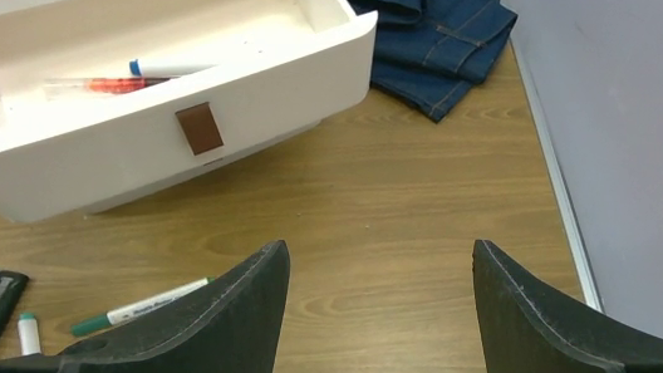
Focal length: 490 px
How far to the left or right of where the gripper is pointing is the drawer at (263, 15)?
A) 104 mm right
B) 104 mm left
B)
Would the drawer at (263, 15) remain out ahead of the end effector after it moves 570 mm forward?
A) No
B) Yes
A)
